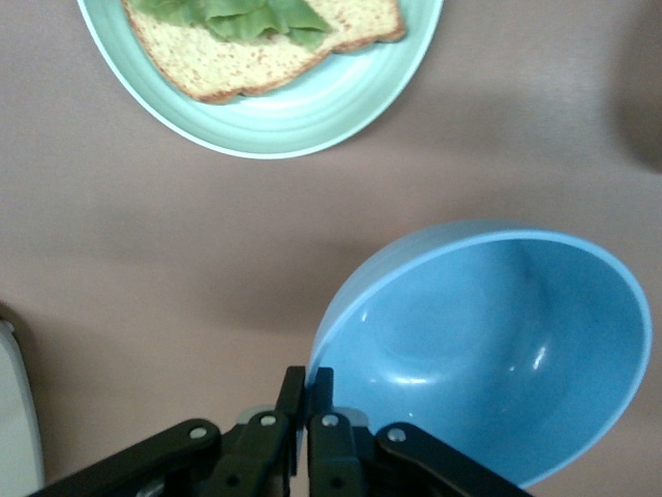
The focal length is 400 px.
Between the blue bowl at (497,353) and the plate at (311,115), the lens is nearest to the blue bowl.
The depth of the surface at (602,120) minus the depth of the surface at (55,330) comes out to -7.4 centimetres.
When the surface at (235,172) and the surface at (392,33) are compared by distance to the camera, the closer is the surface at (392,33).
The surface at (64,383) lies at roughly 34.9 centimetres from the camera.
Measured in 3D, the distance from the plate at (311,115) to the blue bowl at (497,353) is 17.5 centimetres.
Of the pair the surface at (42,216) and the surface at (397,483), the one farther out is the surface at (42,216).
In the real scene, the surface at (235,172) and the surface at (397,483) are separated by 22.2 centimetres, point to point.
